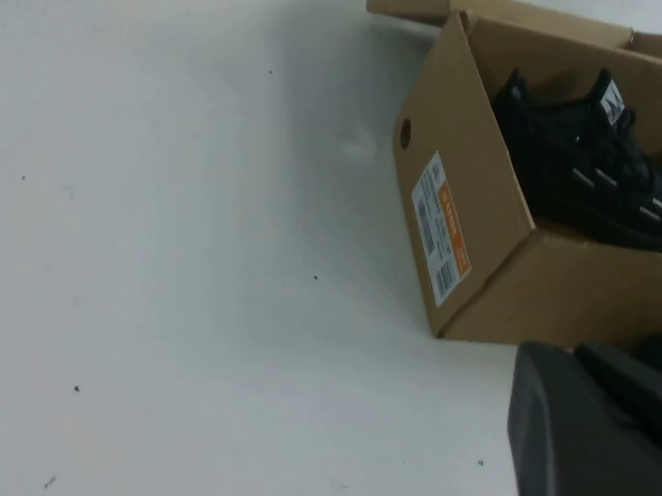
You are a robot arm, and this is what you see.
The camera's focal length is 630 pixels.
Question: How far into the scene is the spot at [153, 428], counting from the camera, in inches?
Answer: Looks like 13.7 inches.

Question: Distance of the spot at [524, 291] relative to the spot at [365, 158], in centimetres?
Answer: Close to 19.9 centimetres.

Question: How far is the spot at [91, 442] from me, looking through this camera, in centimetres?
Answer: About 33.4 centimetres.

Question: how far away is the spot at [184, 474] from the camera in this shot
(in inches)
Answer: It's roughly 13.3 inches from the lens.

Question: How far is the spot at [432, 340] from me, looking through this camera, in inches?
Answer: That's 17.3 inches.

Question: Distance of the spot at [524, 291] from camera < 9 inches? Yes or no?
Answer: no

